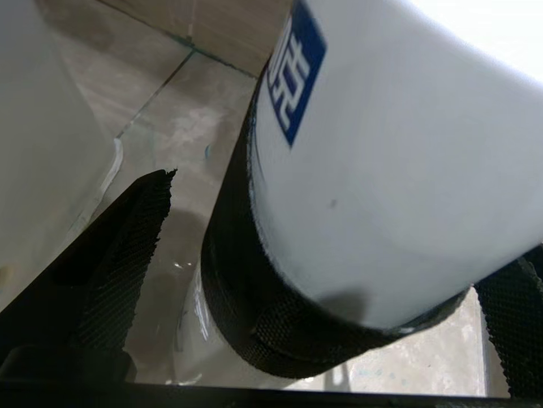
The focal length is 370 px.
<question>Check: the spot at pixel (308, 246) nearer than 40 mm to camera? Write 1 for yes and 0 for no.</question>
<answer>0</answer>
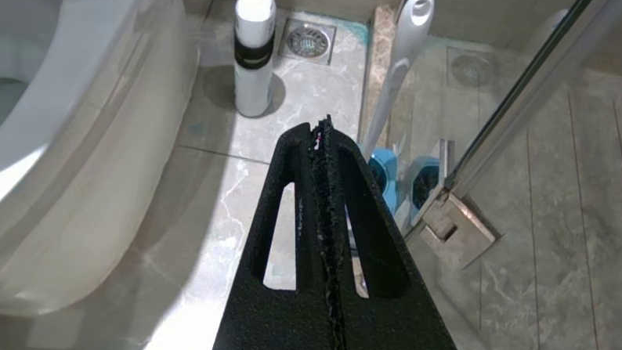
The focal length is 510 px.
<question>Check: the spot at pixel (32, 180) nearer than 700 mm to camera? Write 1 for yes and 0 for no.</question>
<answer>1</answer>
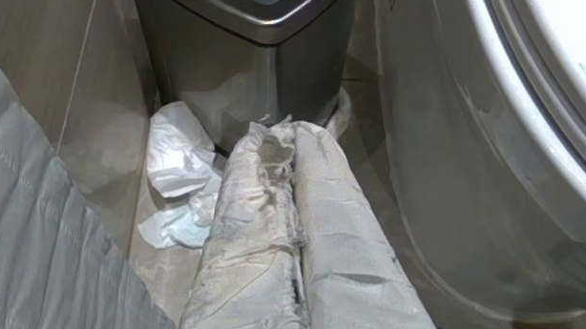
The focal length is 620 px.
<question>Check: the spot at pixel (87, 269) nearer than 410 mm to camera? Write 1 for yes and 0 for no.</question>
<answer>1</answer>
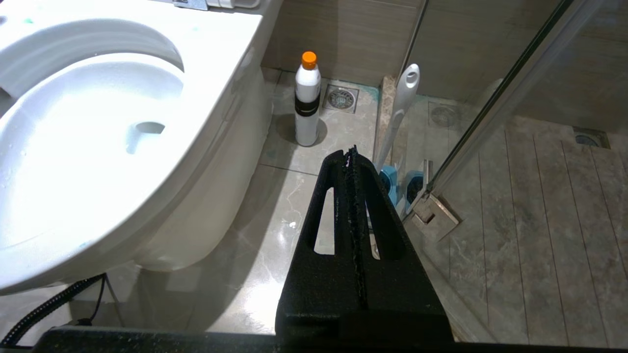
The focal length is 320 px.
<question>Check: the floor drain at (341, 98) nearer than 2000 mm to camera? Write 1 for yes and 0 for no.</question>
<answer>1</answer>
